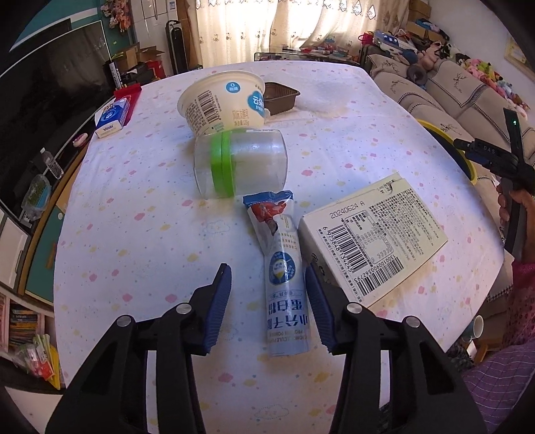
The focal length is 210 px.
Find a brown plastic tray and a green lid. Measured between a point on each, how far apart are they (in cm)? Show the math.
Brown plastic tray: at (287, 95), depth ≈ 24.2 cm
Green lid: at (220, 145), depth ≈ 14.5 cm
Gap in the image plane ≈ 12.9 cm
Depth gap = 24.2 - 14.5 = 9.7 cm
Distance = √(gap in the image plane² + depth gap²) = √(12.9² + 9.7²) = 16.1 cm
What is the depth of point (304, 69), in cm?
35.6
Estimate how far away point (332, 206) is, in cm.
13.7
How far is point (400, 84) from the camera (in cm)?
118.3
